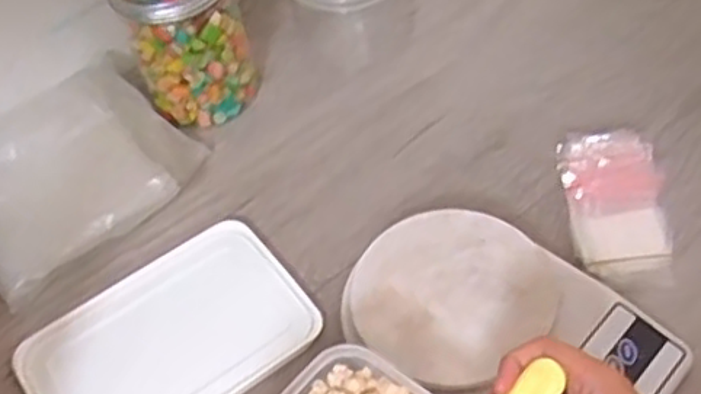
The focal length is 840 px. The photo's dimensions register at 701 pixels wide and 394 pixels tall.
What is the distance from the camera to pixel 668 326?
1.811 feet

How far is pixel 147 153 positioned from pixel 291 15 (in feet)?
0.650

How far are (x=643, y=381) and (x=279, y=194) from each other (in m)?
0.305

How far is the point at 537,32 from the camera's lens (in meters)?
0.751

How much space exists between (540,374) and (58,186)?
402mm

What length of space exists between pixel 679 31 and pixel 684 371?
0.338 meters

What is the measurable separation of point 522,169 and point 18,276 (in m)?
0.386

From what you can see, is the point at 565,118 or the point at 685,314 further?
the point at 565,118

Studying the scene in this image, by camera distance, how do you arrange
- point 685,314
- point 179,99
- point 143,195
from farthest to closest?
point 179,99 → point 143,195 → point 685,314

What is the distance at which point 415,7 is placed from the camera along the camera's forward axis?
778 mm

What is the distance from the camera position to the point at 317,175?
26.53 inches

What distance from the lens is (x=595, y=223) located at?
59.3cm

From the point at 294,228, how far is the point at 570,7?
13.35 inches

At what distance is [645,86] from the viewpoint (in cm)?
69.7

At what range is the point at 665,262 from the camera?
0.576 metres

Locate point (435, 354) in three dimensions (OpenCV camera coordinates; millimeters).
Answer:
(54, 99, 526)

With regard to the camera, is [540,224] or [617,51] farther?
[617,51]

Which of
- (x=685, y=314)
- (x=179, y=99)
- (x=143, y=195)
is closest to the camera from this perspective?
(x=685, y=314)

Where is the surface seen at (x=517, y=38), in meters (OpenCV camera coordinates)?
(0.148, -0.140, 0.748)

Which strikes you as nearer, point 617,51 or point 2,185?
point 2,185

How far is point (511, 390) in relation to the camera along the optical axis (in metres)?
0.417

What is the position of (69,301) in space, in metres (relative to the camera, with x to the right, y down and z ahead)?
(-0.205, 0.077, 0.626)

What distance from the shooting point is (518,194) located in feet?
2.139
